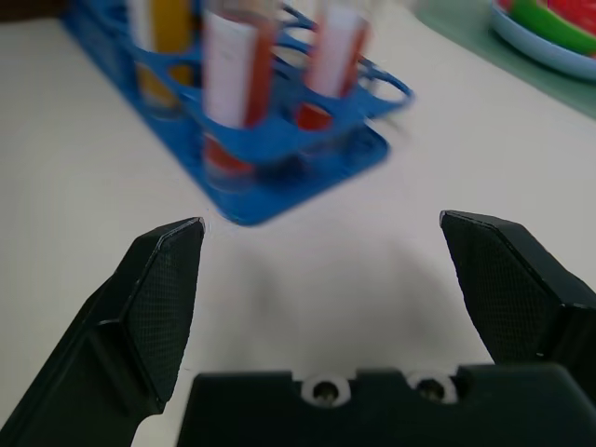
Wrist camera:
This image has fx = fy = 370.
Estimate the camera's range to the surface at (343, 189). Answer: approx. 212 mm
Which one is farther, camera-wise: the surface at (107, 370) or the surface at (217, 200)? Answer: the surface at (217, 200)
Which of the surface at (349, 29) and the surface at (442, 224) is at the greater distance from the camera? Answer: the surface at (349, 29)
I need to know which of the surface at (265, 54) and the surface at (291, 254) is farther from the camera. Answer: the surface at (291, 254)
Could you work out the distance between the surface at (217, 200) and the surface at (265, 54)? Answer: approx. 76 mm
What's the spatial distance between the surface at (349, 29) and the surface at (291, 254)? Answer: approx. 111 mm
